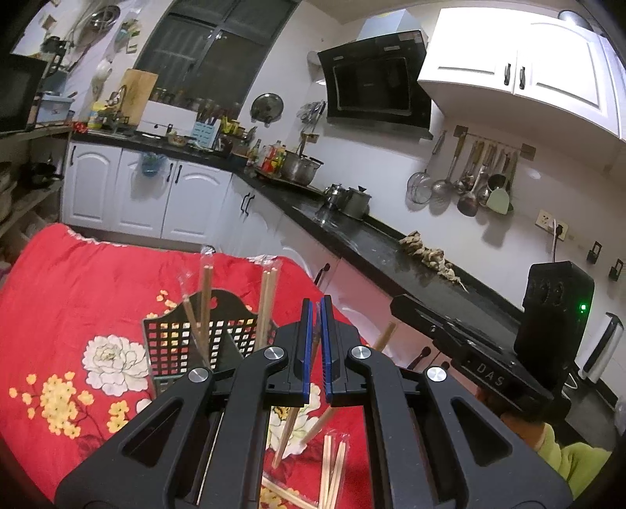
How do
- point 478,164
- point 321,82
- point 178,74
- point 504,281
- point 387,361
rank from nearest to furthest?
1. point 387,361
2. point 504,281
3. point 478,164
4. point 178,74
5. point 321,82

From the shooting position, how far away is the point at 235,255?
137.5cm

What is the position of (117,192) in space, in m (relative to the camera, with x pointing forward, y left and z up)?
(1.172, 1.284, 0.373)

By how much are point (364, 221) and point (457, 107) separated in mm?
816

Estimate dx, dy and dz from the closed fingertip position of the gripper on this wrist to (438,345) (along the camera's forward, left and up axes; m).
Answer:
(0.010, -0.087, -0.031)

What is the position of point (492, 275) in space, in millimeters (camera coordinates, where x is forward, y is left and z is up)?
(793, -747, -108)

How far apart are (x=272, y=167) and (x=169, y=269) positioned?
1.510 meters

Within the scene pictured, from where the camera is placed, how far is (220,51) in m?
1.542

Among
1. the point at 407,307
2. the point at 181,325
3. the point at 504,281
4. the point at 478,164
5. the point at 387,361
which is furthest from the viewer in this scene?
the point at 478,164

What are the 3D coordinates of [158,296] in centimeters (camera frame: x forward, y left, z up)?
(38.9, 29.5, -9.1)

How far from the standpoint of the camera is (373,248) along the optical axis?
775 millimetres

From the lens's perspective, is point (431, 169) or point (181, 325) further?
point (431, 169)

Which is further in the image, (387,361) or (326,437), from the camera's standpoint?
(326,437)

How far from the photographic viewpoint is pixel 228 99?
5.886ft

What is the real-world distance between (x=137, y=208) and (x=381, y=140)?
165.6cm

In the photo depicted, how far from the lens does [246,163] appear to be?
1861 mm

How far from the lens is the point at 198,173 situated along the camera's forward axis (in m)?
1.447

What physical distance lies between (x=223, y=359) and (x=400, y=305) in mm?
235

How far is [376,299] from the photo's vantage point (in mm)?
594

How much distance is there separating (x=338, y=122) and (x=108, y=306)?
1.713 meters

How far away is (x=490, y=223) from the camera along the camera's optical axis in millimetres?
818

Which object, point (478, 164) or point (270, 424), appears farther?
point (478, 164)

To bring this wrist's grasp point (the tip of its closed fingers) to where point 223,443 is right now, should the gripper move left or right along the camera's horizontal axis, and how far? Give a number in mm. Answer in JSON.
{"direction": "left", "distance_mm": 20}

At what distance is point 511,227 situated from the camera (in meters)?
0.737

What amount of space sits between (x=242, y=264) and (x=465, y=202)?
3.120 ft

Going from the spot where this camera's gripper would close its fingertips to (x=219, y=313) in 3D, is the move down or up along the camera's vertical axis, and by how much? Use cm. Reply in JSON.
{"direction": "down", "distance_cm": 4.5}

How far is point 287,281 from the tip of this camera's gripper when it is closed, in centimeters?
54.4
